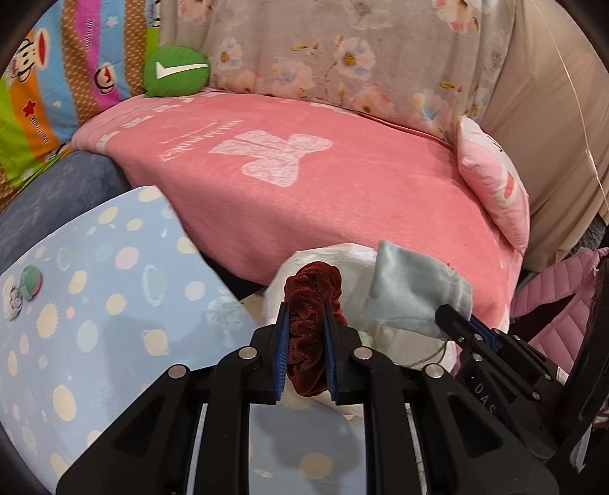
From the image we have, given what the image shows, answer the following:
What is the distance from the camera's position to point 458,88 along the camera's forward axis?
0.553 m

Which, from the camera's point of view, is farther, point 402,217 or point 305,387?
point 402,217

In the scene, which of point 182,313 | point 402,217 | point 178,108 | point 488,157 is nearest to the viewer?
point 182,313

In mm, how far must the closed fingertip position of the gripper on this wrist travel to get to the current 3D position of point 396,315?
86

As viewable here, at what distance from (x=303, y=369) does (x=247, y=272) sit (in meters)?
0.407

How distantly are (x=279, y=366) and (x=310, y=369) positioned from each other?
3.3 cm

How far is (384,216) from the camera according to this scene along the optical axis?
0.391 m

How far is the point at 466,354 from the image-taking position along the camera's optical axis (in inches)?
4.13

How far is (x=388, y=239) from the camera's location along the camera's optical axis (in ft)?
1.157

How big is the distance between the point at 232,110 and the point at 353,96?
46.6cm

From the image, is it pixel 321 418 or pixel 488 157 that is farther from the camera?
pixel 488 157

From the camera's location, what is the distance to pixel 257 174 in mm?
406

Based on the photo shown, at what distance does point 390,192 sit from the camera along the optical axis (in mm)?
447

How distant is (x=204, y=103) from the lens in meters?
0.732

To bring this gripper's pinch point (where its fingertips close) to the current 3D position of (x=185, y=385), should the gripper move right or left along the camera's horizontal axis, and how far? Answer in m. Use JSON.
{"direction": "left", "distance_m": 0.038}

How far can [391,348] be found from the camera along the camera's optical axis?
373 millimetres

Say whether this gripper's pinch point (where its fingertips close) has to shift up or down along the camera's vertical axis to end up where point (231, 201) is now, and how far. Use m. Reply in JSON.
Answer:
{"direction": "up", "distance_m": 0.117}

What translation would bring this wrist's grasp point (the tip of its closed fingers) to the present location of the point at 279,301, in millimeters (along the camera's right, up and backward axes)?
(-31, -30, -141)

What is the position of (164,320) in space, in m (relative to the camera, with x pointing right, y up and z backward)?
(-0.175, -0.092, -0.243)

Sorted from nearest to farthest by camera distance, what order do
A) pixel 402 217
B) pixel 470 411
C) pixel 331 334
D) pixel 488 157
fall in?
pixel 470 411 < pixel 331 334 < pixel 402 217 < pixel 488 157

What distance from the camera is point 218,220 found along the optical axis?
44.3cm

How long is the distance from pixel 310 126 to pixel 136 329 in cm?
65.3

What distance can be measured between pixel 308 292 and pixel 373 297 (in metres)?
0.087

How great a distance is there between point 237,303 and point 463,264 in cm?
37.2

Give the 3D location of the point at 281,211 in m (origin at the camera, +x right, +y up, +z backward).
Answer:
(-0.039, 0.058, -0.380)

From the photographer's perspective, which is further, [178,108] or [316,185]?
[178,108]

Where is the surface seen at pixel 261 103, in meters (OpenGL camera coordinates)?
(-0.168, 0.549, -0.766)
